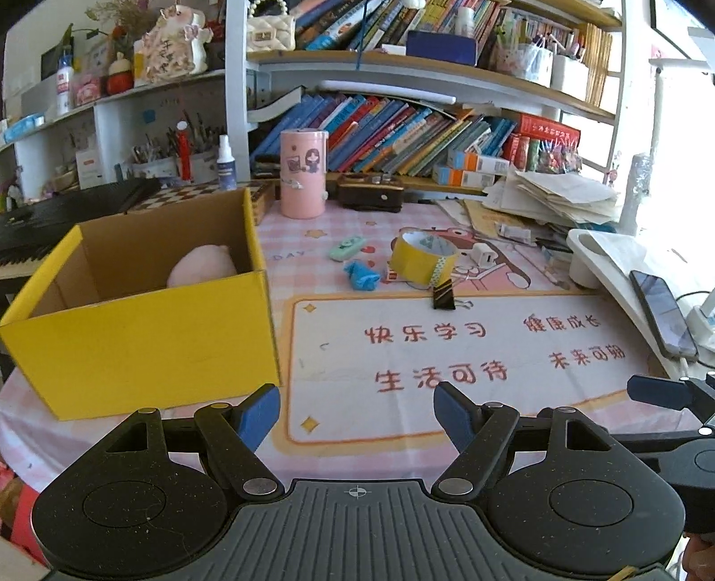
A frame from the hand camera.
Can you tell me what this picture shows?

A black gripper with blue-tipped jaws reaches over a desk covered with a pink and white mat, with an open yellow box on the left and shelves of books behind.

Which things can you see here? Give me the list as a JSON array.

["gripper", "open box", "roll of tape", "tumbler", "books", "shelves", "phone", "desk mat", "stack of papers", "keyboard instrument", "spray bottle"]

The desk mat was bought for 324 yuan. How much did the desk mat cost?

The desk mat cost 324 yuan.

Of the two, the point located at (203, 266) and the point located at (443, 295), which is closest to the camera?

Of the point located at (203, 266) and the point located at (443, 295), the lower depth value goes to the point located at (203, 266).

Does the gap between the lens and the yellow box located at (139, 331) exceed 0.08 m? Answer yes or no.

Yes

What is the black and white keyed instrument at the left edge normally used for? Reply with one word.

Music

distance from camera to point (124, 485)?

The camera is separated from point (124, 485) by 0.051 m.

